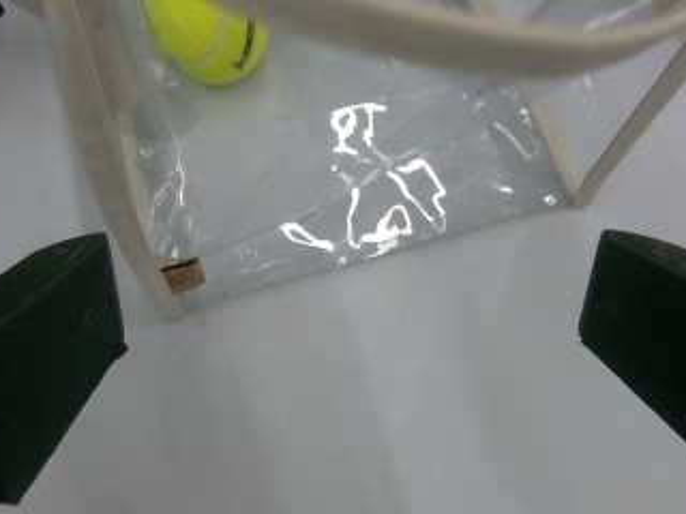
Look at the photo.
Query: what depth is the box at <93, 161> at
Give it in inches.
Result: Maybe 4.8 inches.
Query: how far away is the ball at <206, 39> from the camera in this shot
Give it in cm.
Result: I'd say 25.4 centimetres.
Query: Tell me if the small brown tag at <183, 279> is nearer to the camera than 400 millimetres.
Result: yep
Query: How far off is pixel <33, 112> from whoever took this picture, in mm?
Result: Roughly 291 millimetres.
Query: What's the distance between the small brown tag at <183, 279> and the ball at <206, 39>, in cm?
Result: 13.6 centimetres or so.
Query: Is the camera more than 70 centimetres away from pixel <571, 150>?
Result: nope
